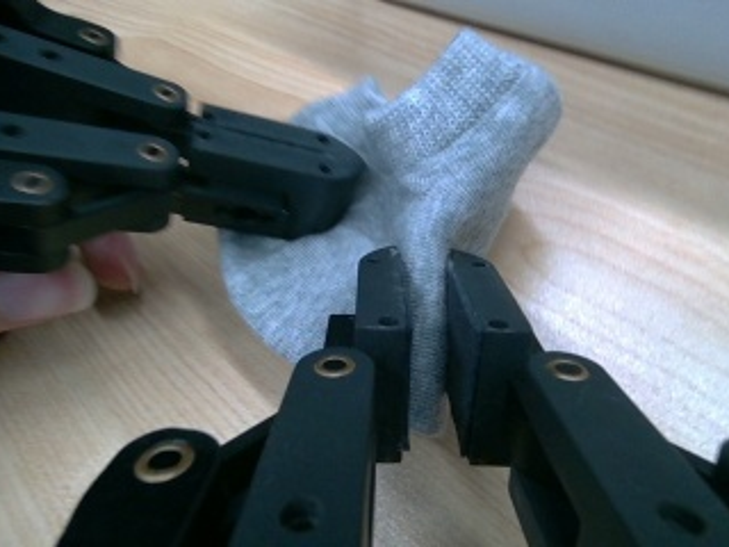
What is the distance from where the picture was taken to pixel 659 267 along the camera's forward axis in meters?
0.114

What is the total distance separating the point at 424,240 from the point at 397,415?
0.100 feet

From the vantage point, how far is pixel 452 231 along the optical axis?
0.290 feet

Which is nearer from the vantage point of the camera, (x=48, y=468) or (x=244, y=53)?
(x=48, y=468)

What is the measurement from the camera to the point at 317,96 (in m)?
0.181

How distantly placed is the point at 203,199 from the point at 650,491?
0.097 metres

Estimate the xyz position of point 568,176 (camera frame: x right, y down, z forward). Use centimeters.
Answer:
(5.6, -2.7, 13.5)

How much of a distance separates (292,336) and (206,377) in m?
0.044

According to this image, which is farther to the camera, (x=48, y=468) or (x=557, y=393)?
(x=48, y=468)

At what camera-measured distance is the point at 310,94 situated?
0.600 ft

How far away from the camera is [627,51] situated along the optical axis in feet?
0.470

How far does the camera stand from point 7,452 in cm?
13.1

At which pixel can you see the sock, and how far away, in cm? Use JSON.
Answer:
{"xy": [470, 126], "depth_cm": 8.6}

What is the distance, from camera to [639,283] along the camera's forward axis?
0.113m

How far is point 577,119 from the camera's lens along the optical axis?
0.474 feet

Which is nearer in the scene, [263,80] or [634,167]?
[634,167]

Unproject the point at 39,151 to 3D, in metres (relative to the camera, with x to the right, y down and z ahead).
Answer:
(-0.058, -0.022, 0.091)
